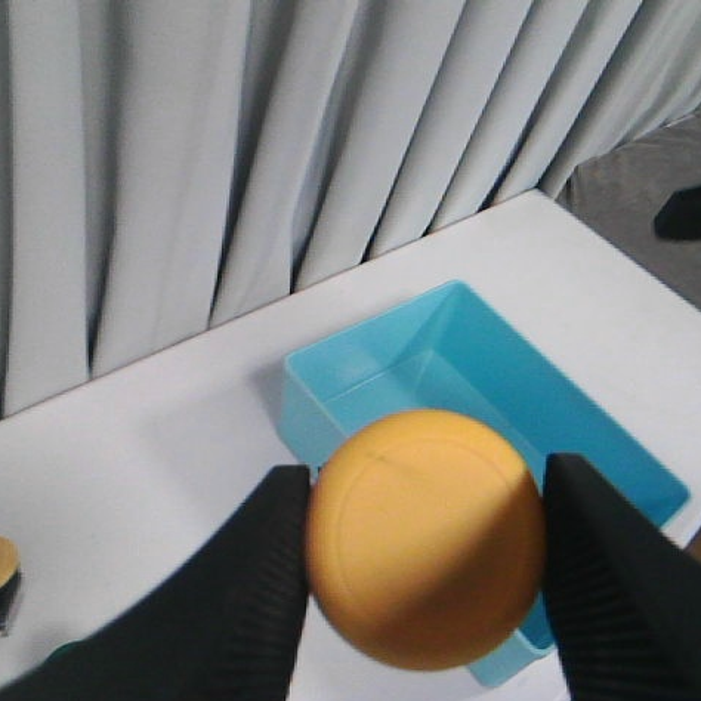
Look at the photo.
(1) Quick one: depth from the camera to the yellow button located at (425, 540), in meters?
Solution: 0.105 m
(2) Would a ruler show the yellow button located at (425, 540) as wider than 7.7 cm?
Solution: no
